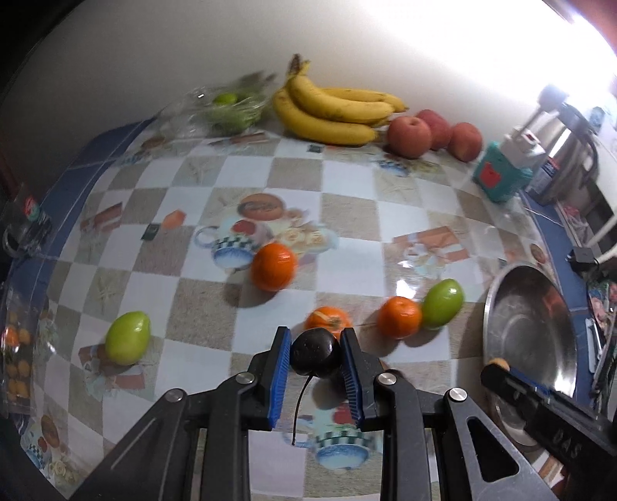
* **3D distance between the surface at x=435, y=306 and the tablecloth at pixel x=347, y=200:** 15 centimeters
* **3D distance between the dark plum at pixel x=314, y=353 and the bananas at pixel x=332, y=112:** 32 centimeters
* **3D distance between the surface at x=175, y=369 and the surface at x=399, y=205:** 30 centimeters
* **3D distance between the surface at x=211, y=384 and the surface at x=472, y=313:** 27 centimeters
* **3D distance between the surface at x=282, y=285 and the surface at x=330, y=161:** 20 centimeters
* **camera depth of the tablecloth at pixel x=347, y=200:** 27 centimeters
